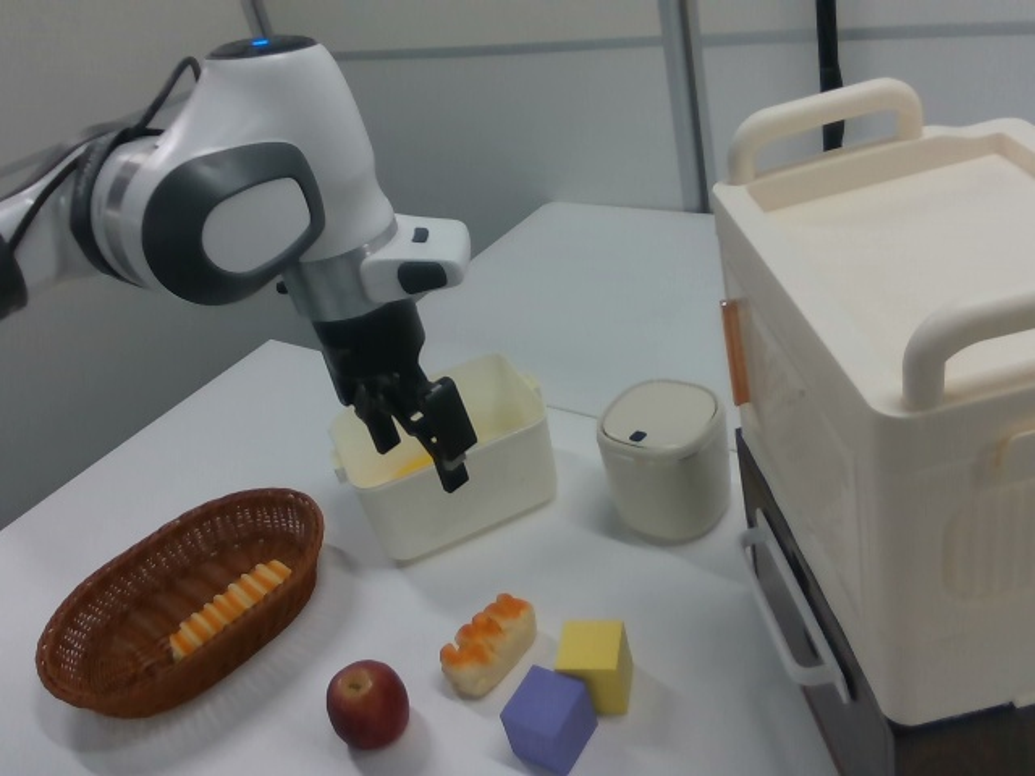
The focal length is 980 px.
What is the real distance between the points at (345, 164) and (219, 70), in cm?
9.1
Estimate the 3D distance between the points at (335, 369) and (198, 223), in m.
0.187
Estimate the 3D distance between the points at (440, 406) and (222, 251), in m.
0.200
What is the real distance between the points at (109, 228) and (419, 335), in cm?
22.5
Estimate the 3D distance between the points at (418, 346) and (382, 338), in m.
0.034
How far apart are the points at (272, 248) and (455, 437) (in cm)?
21.4
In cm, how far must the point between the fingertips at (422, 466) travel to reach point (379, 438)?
4.7
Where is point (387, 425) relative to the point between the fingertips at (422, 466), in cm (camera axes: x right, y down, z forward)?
-3.1, -3.2, 1.9
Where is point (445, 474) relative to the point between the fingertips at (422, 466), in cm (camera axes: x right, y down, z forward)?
2.2, 0.2, -5.0
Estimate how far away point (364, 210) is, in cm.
64.3
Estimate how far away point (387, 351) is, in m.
0.695
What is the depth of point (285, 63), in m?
0.580
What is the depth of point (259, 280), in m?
0.591
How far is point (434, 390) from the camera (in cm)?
69.7
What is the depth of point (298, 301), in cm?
67.5
